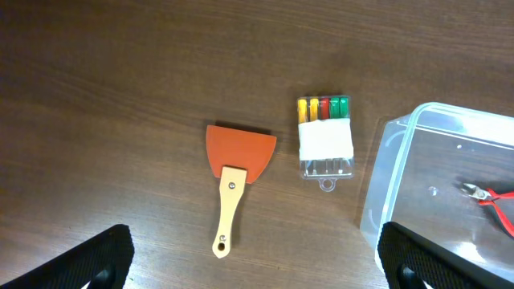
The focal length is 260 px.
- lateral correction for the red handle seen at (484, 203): right by 12.1 in
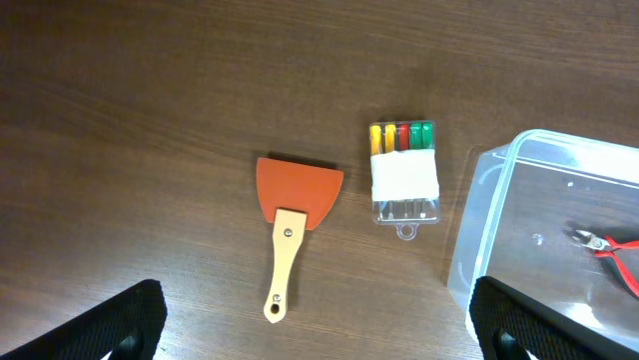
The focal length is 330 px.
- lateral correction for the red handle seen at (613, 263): right by 12.5 in
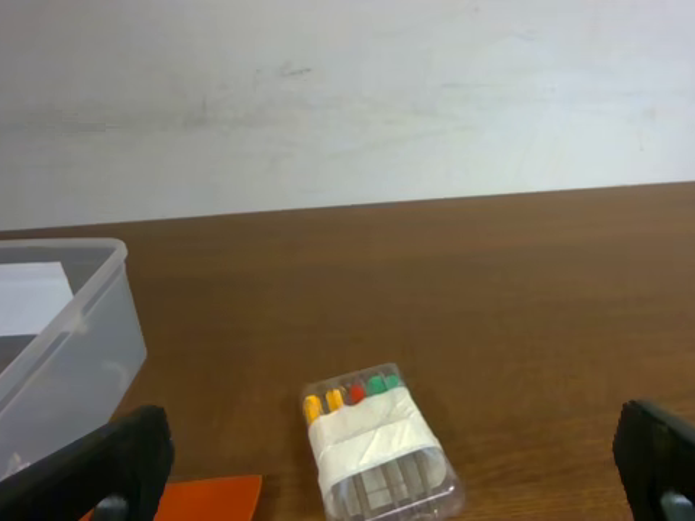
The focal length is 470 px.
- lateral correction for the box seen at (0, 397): left by 7.1 in
